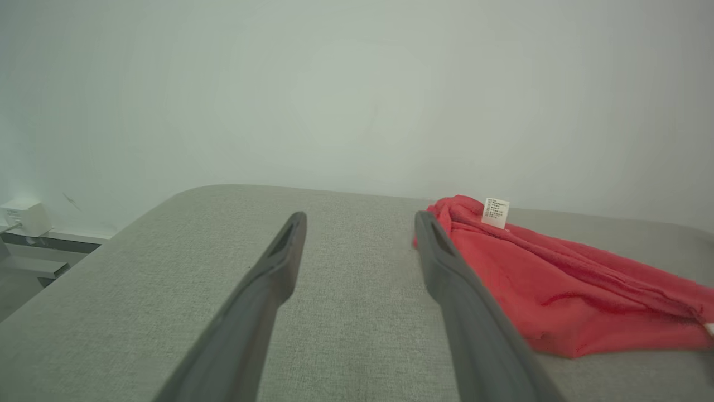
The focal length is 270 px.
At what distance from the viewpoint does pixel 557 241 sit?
1.061 feet

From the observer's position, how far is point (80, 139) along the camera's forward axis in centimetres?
61.2

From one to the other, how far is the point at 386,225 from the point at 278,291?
11.69 inches

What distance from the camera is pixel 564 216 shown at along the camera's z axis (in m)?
0.483

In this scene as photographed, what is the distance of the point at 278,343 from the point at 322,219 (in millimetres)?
189

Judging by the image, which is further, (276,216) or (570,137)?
(570,137)

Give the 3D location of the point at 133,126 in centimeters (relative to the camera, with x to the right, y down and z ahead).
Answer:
(-52.1, -19.8, 59.9)

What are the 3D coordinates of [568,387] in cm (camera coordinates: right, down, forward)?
(16.2, 13.6, 20.1)

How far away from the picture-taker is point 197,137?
0.609 meters

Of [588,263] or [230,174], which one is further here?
[230,174]

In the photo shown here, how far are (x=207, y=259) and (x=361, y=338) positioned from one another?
0.190 meters

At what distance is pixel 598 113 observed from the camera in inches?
22.78

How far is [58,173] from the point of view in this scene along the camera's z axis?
64.7 cm

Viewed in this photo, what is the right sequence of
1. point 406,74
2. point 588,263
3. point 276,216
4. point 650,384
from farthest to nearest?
1. point 406,74
2. point 276,216
3. point 588,263
4. point 650,384

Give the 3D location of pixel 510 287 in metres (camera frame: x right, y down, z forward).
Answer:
(0.155, 0.076, 0.274)

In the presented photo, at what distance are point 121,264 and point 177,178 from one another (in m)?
0.431

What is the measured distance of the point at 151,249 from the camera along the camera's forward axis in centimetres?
30.9

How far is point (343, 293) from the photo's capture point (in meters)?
0.260

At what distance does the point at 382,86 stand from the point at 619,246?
49.6 cm

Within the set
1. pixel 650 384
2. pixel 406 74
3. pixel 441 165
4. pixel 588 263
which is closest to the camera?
pixel 650 384

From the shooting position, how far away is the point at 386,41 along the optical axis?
0.531 metres

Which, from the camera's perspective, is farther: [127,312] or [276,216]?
[276,216]

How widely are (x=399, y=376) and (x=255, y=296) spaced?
0.565ft
